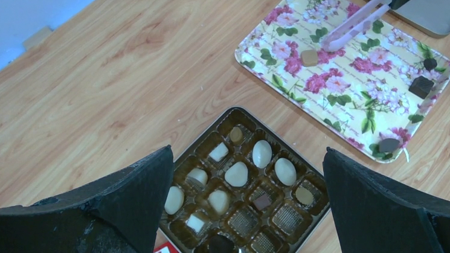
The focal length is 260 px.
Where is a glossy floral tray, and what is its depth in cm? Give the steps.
Location: (260, 40)
Opposite edges: (266, 17), (424, 118)
Size in pixels = √((424 − 266)² + (118 − 17)²) = 188 px
Real size ≈ 29.8 cm
Distance from the camera = focal length × real size ÷ size in pixels = 260 × 29.8 ÷ 188 = 41.2 cm
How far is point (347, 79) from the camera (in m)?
0.417
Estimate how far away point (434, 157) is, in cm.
37.7
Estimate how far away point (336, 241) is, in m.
0.348
